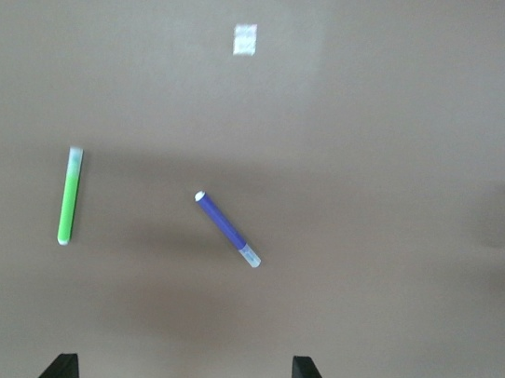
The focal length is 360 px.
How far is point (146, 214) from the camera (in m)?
0.487
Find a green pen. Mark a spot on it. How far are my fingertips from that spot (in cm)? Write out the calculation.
Where the fingertips would meet: pixel (187, 363), depth ≈ 16.4 cm
Green pen: pixel (75, 158), depth ≈ 45.8 cm
Forward = object depth - fingertip depth = 45.8 - 16.4 = 29.4 cm
Right of the fingertips ≈ -16.1 cm
Down from the fingertips ≈ -15.0 cm
Straight-line distance = √(forward² + right² + down²) = √(29.4² + (-16.1)² + (-15.0)²) = 36.7 cm
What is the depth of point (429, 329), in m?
0.555
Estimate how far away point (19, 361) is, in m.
0.570
